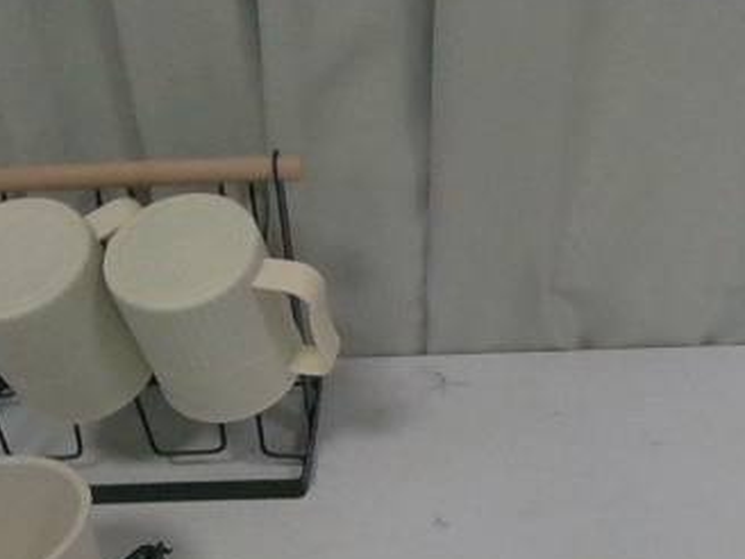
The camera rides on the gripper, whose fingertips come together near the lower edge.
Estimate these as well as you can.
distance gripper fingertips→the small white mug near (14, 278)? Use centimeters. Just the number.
37.1
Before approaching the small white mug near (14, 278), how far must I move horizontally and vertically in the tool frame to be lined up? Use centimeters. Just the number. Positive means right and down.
-19.8, 10.9
